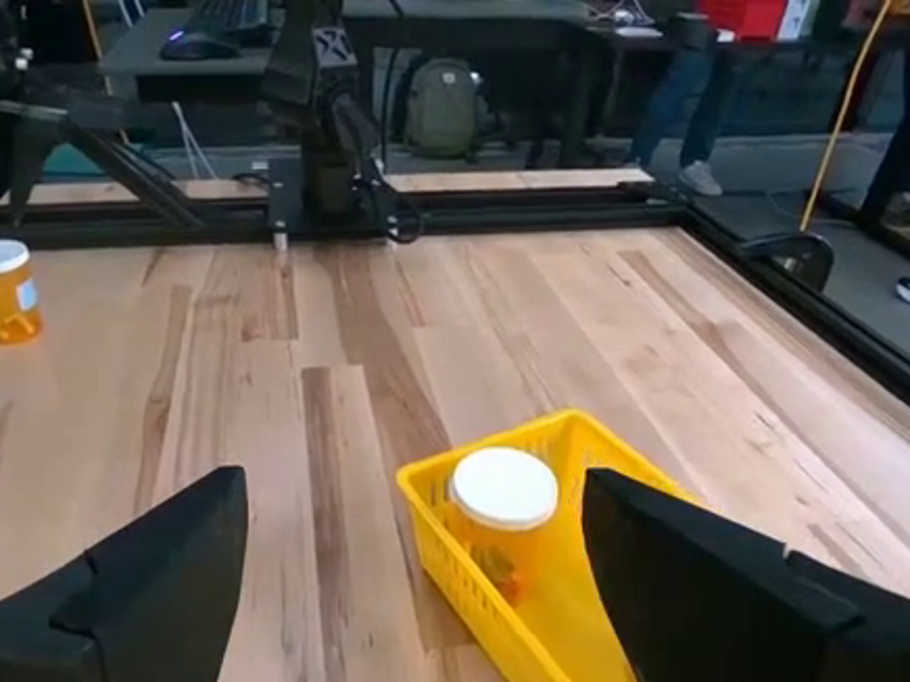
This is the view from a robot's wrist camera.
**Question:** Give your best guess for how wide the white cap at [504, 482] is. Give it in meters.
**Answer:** 0.045 m

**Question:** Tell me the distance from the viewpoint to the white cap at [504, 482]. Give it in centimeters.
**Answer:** 29.3 cm

